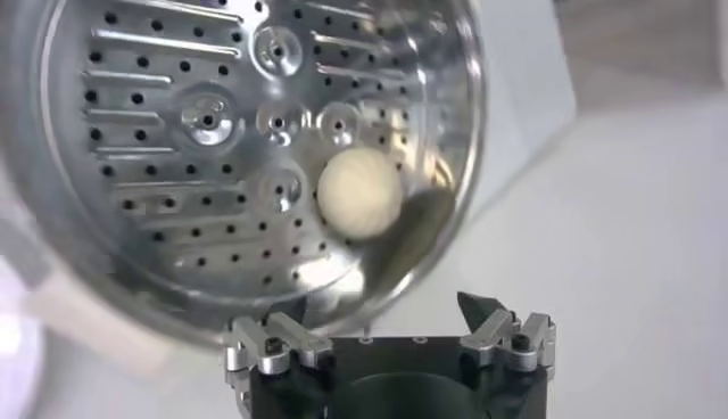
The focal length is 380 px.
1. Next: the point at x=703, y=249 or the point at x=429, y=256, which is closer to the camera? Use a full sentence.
Between the point at x=703, y=249 and the point at x=429, y=256, the one more in the foreground is the point at x=429, y=256.
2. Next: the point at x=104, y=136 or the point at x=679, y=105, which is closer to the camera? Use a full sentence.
Between the point at x=104, y=136 and the point at x=679, y=105, the one more in the foreground is the point at x=104, y=136.
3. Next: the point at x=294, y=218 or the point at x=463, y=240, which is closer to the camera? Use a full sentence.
Between the point at x=294, y=218 and the point at x=463, y=240, the one more in the foreground is the point at x=294, y=218.
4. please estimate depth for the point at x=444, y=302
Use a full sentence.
The camera sees the point at x=444, y=302 at a depth of 52.7cm.
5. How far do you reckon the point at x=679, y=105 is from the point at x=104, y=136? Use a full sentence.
distance from the point at x=679, y=105 to the point at x=104, y=136 is roughly 78.4cm
